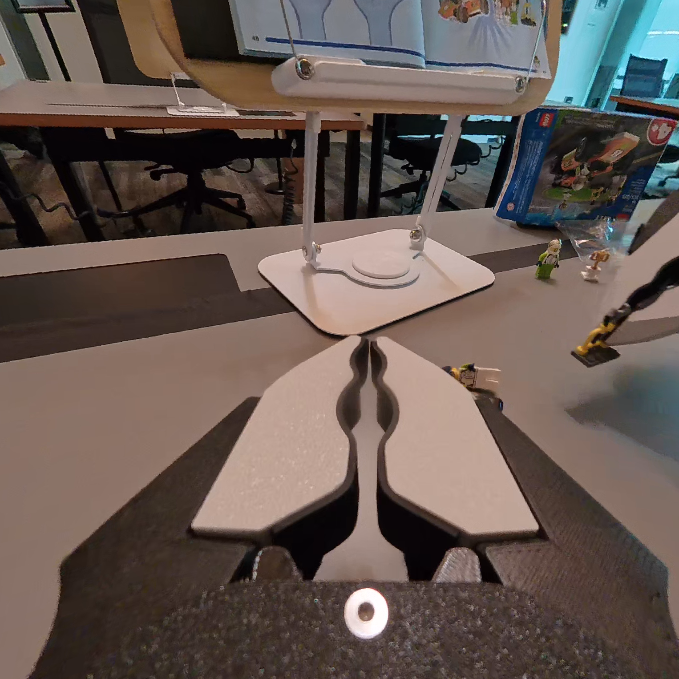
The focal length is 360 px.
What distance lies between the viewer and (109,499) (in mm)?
192

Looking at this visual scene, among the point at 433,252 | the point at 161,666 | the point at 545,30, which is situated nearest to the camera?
the point at 161,666

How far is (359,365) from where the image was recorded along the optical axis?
117mm

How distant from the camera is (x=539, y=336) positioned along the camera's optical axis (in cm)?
31.3

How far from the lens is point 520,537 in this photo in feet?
0.19

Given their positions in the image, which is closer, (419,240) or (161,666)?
(161,666)

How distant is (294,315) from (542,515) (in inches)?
11.24

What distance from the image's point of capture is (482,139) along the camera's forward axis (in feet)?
14.25

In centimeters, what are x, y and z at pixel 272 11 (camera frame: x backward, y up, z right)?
(-23.7, 19.5, -3.7)

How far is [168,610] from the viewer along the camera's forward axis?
52 millimetres

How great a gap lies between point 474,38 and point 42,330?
0.41 metres

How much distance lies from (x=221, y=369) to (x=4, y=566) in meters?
0.14

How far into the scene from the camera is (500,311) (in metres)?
0.35

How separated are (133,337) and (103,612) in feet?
0.92

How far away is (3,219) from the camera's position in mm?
2302

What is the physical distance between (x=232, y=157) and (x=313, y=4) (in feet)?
4.80

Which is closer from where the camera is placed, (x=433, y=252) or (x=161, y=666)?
(x=161, y=666)

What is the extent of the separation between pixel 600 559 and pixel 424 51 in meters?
0.34

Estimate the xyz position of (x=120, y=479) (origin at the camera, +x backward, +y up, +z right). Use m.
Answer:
(-0.201, -0.078, -0.116)

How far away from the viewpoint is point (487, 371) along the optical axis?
251mm

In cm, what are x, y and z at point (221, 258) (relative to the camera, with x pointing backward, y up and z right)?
(-41.5, 8.5, -12.4)

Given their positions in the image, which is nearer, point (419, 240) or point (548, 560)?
point (548, 560)

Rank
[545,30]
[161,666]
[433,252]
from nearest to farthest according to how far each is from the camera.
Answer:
[161,666]
[545,30]
[433,252]
